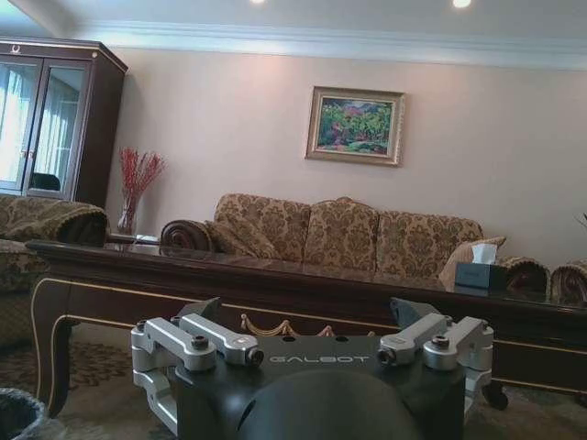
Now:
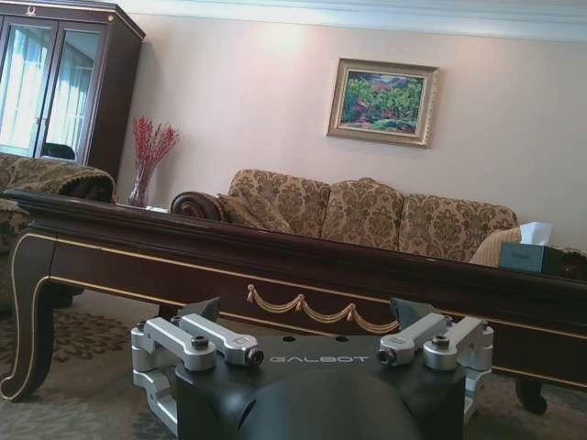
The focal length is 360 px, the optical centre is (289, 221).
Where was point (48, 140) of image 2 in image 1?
[34, 172]
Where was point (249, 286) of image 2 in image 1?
[242, 315]
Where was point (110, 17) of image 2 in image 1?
[94, 54]
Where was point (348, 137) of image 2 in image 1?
[324, 160]
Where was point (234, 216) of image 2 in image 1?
[221, 241]
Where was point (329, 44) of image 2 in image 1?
[303, 73]
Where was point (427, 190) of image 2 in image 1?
[400, 206]
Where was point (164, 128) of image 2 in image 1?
[149, 157]
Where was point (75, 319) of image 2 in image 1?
[77, 348]
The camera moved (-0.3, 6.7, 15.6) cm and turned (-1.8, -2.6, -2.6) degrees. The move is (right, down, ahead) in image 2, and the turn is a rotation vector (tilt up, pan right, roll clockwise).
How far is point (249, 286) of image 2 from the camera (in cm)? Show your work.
In image 1: (242, 315)
Lens distortion: small
Corrected for the turn = (242, 315) rotated by (1.8, 2.6, 2.6) degrees = (255, 301)
Shift in y = 301 - 286 = 15 px
Pixels from centre = 301 - 221 = 80 px
Depth = (focal length × move down - pixels from centre × move ahead) / shift = (360 × 6.7 - 80 × 15.6) / 15 = (2412 - 1248) / 15 = 1164 / 15 = 77.6 cm
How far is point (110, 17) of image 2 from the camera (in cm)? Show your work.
In image 1: (94, 54)
Lens distortion: small
Corrected for the turn = (94, 54) rotated by (1.8, 2.6, 2.6) degrees = (120, 36)
Shift in y = 36 - 17 = 19 px
Pixels from centre = 36 - 221 = -185 px
Depth = (focal length × move down - pixels from centre × move ahead) / shift = (360 × 6.7 - (-185) × 15.6) / 19 = (2412 - (-2886)) / 19 = 5298 / 19 = 278.8 cm
